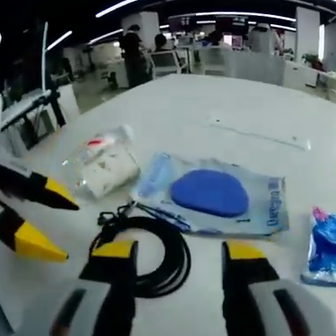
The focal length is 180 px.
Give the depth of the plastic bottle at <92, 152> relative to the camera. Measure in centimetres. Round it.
Roughly 28 cm.
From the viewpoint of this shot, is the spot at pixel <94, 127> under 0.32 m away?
No
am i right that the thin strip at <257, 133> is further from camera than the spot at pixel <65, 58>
No
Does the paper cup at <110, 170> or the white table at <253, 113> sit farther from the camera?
That's the white table.
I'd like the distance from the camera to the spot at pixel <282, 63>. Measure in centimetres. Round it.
Close to 83 cm.
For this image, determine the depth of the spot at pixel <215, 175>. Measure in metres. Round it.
Close to 0.26 m.
